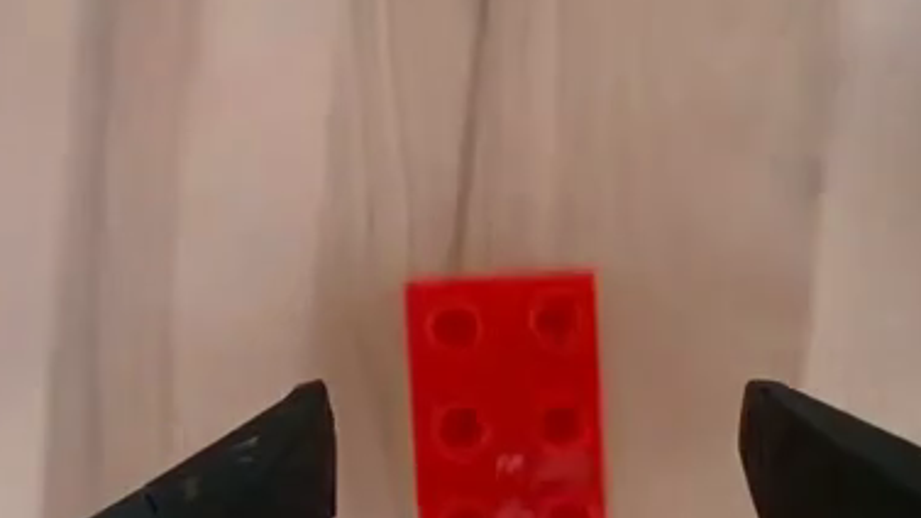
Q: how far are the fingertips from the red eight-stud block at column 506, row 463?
0.017 m
